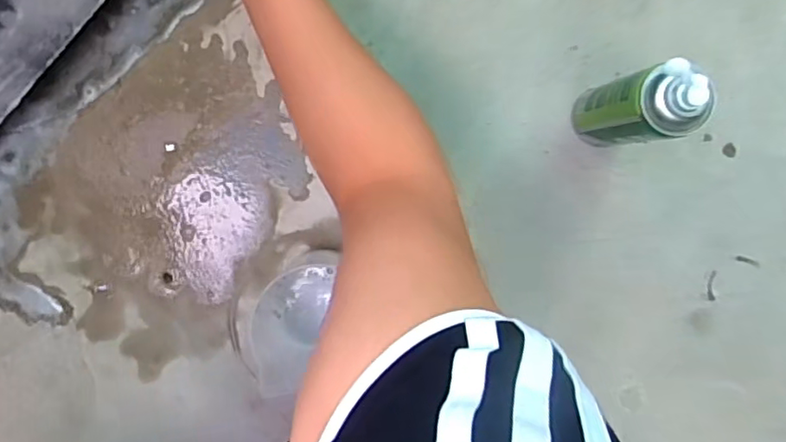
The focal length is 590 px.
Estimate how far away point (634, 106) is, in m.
0.534
